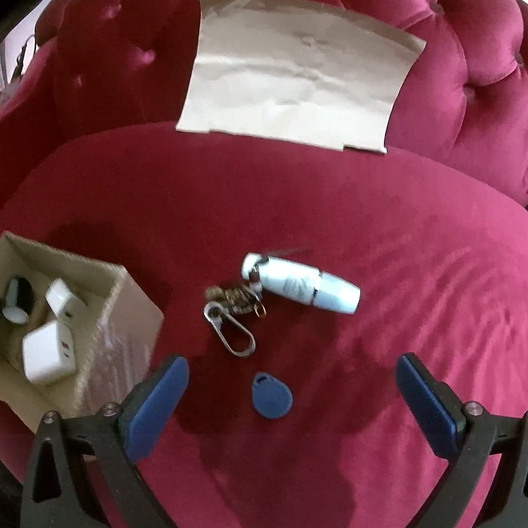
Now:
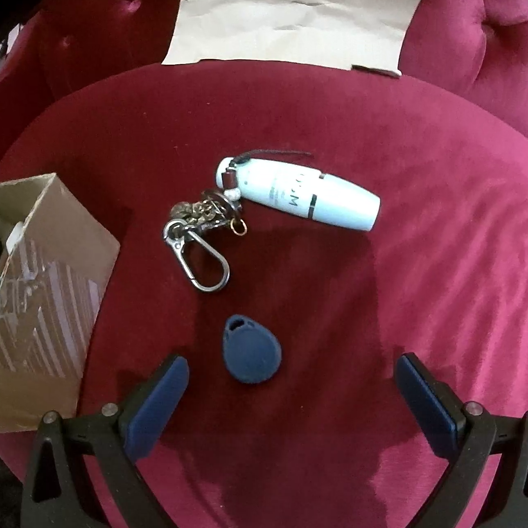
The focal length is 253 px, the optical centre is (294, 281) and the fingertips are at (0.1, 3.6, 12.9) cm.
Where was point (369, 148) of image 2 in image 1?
[356, 237]
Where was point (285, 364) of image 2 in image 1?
[294, 405]
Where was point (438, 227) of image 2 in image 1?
[406, 301]
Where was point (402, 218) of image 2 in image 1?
[377, 299]
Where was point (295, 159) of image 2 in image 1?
[300, 256]
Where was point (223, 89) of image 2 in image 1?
[235, 171]
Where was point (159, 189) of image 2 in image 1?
[189, 267]
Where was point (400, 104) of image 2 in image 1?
[384, 187]
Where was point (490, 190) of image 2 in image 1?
[454, 260]
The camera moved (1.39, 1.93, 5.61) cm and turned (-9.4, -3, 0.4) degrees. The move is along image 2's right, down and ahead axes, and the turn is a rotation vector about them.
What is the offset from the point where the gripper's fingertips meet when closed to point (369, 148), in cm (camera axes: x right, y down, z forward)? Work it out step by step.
In image 1: (356, 237)
Lens distortion: too large to triangulate
Depth ≈ 15.8 cm
Right of the camera ≈ 5.4 cm
Down from the camera ≈ -9.6 cm
Offset = (right, down, depth) - fingertips = (5.4, -9.6, 15.8) - (0.1, 3.6, 12.9) = (5.3, -13.2, 2.9) cm
If I closed now, would that point be between the fingertips? no
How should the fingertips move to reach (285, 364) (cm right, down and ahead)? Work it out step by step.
In image 1: (294, 405)
Lens distortion: large, but it has little effect on this depth
With the camera's turn undone = (294, 405) rotated by (9.4, 3, -0.4) degrees = (308, 357)
Shift in x = 308 - 285 = 23 px
Pixels from centre = 308 - 294 = 14 px
Depth = (focal length * move right - pixels from centre * move ahead) / shift = (253 * 1.39 - 14 * 5.61) / 23 = (351.67 - 78.54) / 23 = 273.13 / 23 = 11.9 cm
Right of the camera ≈ -0.4 cm
Down from the camera ≈ 4.1 cm
Offset = (right, down, depth) - fingertips = (-0.4, 4.1, 11.9) - (0.1, 3.6, 12.9) = (-0.5, 0.5, -1.0) cm
If I closed now, would that point be between the fingertips? yes
